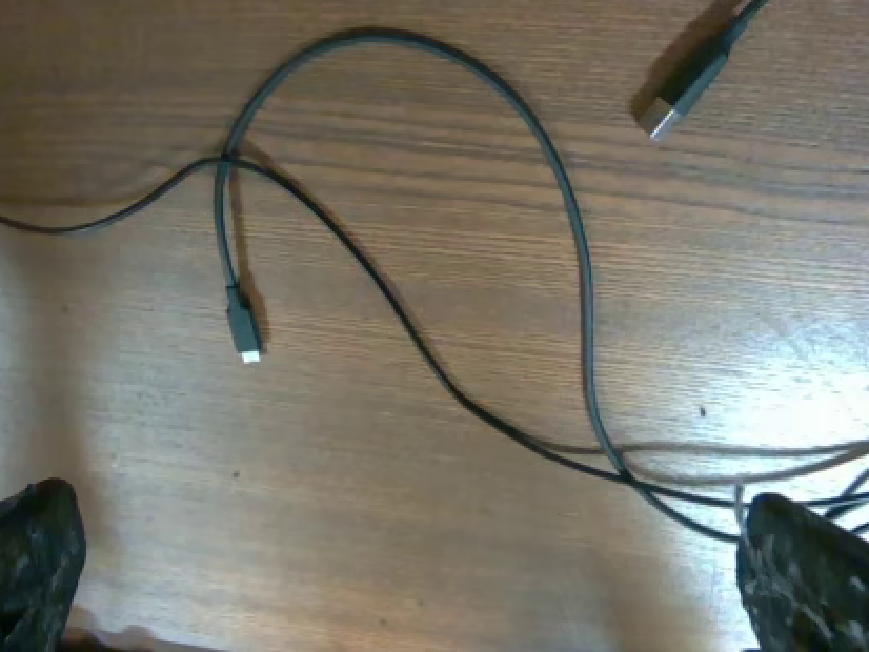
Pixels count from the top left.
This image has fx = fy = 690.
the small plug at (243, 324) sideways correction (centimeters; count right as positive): -8.4
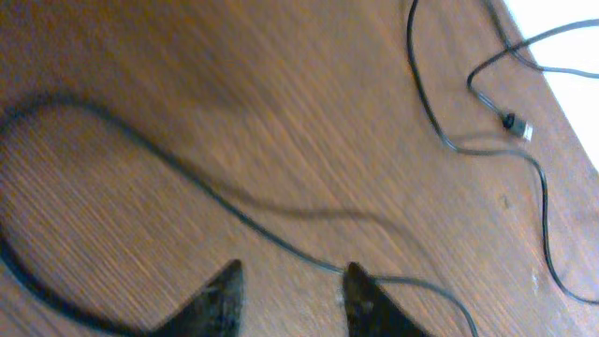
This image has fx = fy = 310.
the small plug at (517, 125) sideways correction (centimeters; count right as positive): 18.3
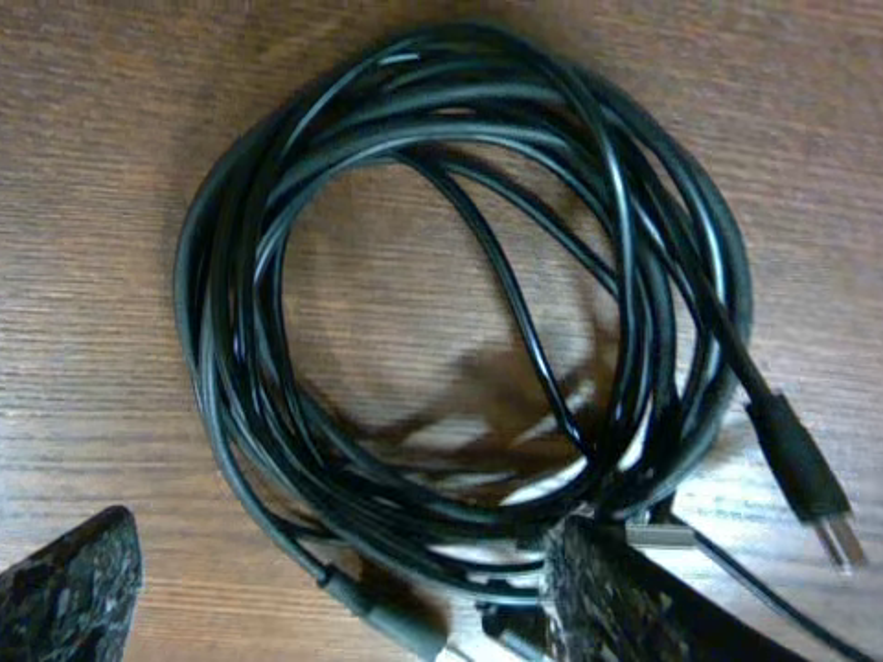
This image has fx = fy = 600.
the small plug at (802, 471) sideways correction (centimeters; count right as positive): 7.0
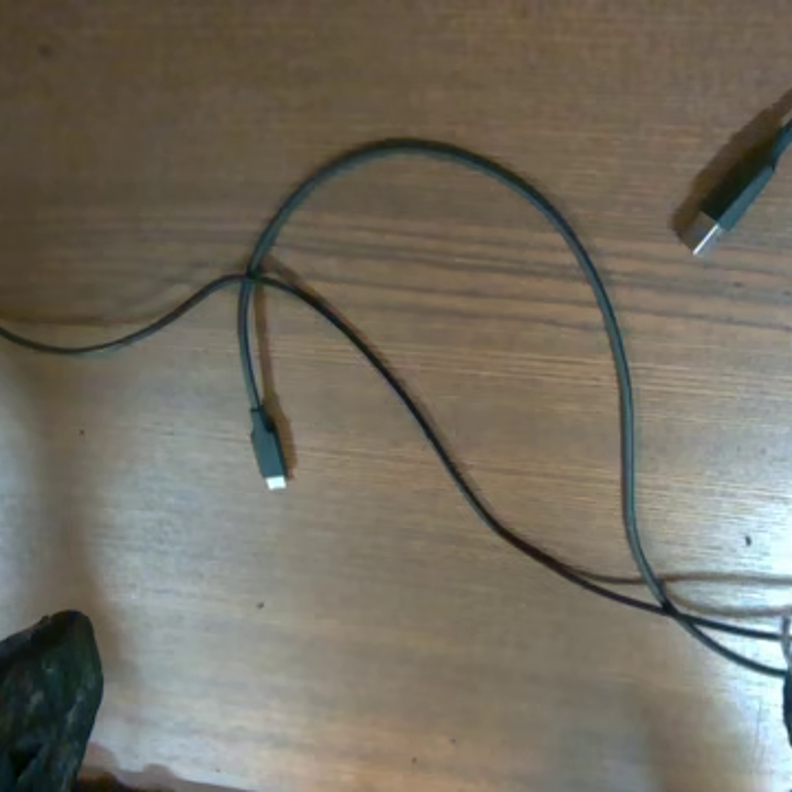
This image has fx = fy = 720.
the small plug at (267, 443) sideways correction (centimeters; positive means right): -8.4
